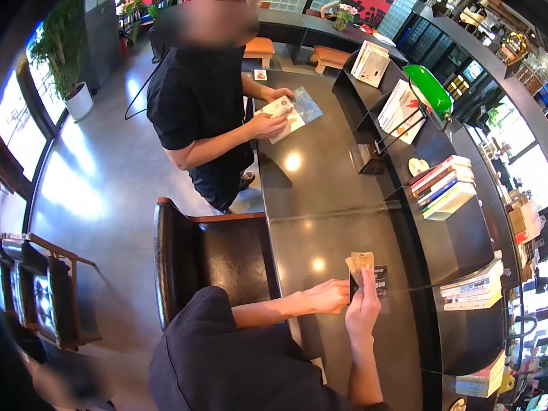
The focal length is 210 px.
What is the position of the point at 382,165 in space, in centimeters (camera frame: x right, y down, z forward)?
(51.4, -19.7, 89.5)

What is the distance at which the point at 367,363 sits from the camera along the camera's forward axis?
31.8 centimetres

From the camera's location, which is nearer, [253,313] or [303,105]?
[253,313]

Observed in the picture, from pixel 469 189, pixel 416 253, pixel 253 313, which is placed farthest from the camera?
pixel 416 253

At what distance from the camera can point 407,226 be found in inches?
32.23

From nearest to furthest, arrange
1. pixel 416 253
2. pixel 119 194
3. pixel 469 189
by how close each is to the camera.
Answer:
pixel 469 189 < pixel 416 253 < pixel 119 194

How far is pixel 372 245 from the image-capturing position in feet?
2.940

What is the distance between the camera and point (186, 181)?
1.835 metres

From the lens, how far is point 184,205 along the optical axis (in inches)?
62.58

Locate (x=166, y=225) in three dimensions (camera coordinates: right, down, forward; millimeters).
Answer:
(-370, 67, 654)

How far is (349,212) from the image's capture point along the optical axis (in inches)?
30.94

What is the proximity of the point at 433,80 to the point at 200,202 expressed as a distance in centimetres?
174.2

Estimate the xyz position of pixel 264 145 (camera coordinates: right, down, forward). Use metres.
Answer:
(-0.042, -0.254, 0.870)

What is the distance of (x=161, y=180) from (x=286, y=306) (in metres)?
1.730

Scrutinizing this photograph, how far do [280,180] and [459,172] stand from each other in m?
0.670

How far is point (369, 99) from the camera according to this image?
38.23 inches

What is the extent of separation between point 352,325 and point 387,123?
2.813 ft

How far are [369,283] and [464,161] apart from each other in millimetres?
617

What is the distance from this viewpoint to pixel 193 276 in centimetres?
70.1

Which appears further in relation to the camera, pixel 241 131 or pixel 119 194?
pixel 119 194

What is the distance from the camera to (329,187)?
2.943ft

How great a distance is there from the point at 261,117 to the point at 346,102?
779 millimetres
